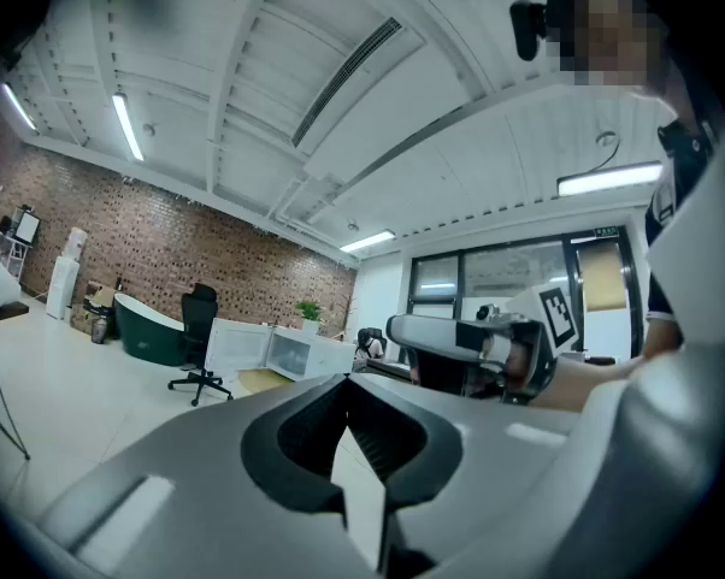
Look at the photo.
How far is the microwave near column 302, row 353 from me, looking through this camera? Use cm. 93.4 centimeters.
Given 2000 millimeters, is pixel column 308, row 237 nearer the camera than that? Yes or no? No.
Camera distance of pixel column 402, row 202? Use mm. 2485 millimeters.
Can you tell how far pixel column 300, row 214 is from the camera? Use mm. 3160 millimeters.
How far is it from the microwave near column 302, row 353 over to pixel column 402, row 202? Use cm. 241.7 centimeters.
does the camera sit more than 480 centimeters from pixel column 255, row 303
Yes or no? No.
